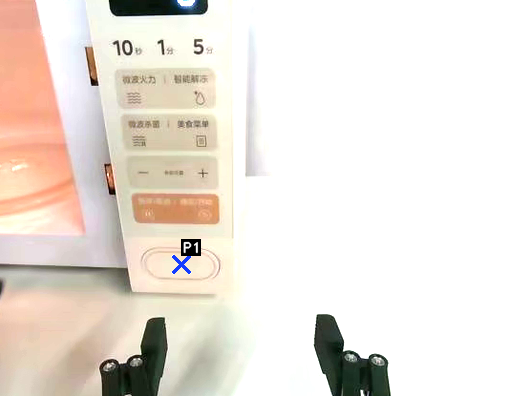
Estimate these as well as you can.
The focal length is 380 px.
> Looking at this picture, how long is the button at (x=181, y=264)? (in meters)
Around 0.057 metres
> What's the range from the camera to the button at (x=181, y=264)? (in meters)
Around 0.274 metres
